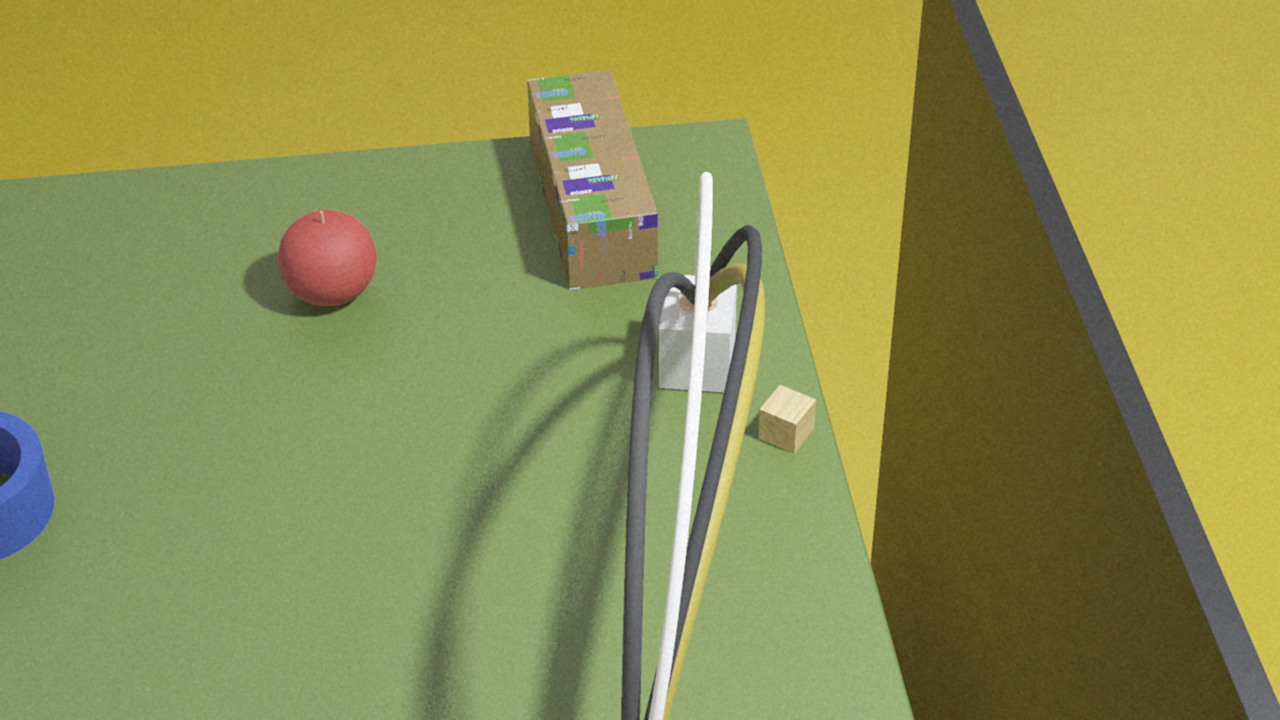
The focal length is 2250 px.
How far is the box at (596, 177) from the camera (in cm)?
180.9
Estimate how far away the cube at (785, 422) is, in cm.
160.7
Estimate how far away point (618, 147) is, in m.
1.743
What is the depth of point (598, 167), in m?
1.725
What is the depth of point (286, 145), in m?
3.029
